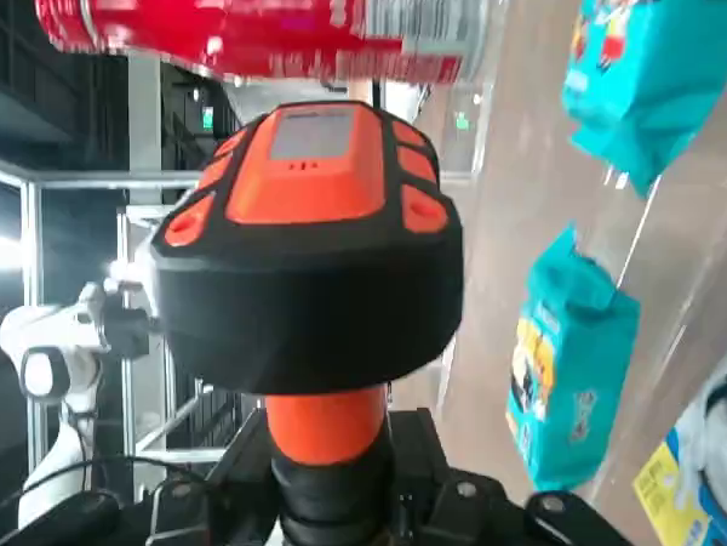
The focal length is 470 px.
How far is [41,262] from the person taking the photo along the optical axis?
1487 millimetres

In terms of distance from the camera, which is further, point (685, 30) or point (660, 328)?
point (660, 328)

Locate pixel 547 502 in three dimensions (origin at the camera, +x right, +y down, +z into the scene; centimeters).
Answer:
(3.8, 4.8, 9.5)

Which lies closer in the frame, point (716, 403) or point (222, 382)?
point (222, 382)

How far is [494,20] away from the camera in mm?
191

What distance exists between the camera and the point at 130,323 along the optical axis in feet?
2.818

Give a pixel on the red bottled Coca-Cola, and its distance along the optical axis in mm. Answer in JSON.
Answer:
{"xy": [273, 27], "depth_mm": 194}

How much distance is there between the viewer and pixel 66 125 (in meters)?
4.143

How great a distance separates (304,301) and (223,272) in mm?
13

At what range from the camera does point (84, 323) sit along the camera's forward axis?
0.831 meters

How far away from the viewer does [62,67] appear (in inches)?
163.40

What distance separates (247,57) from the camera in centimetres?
20.2

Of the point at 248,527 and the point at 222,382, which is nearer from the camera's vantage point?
the point at 222,382

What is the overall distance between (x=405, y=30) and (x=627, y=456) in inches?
8.44

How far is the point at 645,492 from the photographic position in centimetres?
19.9

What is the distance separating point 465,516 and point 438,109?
86.2cm

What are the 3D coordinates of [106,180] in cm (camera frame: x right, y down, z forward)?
(-85.7, -30.8, 157.1)
